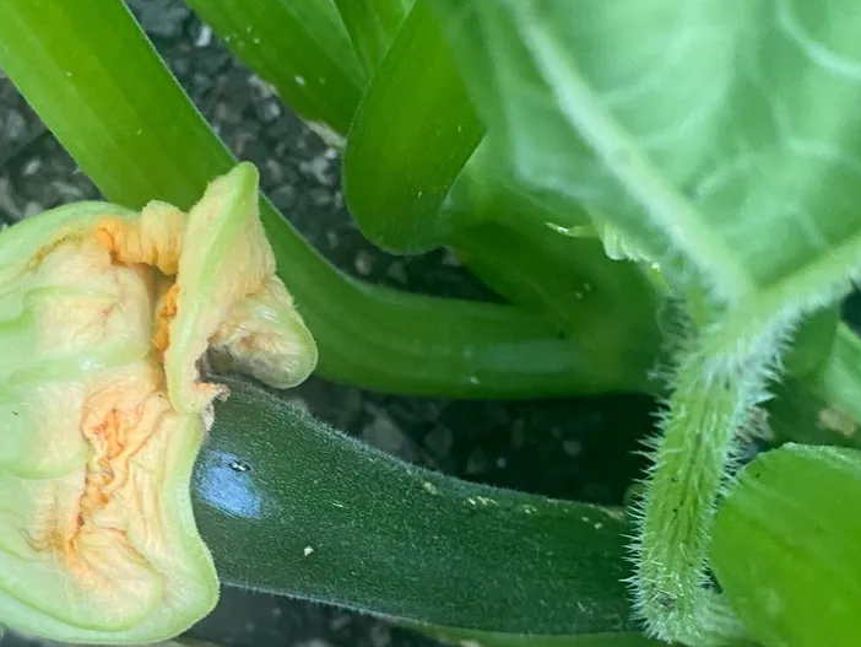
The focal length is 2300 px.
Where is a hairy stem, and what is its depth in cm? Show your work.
Location: (698, 480)
Edge pixels: (666, 640), (726, 323)
Size in pixels = sqrt((726 - 666)^2 + (640 - 323)^2) = 323 px
Real size ≈ 5.6 cm
Distance from the camera = focal length * real size / size in pixels = 2300 * 5.6 / 323 = 39.9 cm
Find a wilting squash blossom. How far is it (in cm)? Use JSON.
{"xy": [82, 405], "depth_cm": 41.1}
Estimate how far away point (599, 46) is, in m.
0.289
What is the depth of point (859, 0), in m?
0.295
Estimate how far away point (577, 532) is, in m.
0.494
